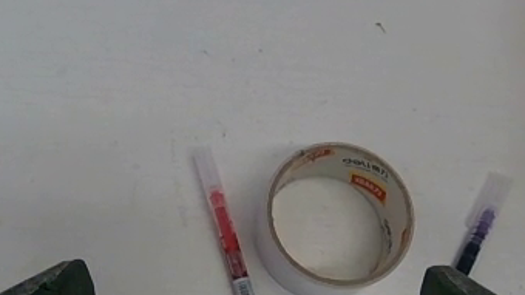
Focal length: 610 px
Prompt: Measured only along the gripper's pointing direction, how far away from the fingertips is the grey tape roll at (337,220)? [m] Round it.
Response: 0.15 m

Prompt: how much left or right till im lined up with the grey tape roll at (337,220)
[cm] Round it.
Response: right: 4 cm

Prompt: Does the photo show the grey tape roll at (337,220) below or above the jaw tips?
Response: above

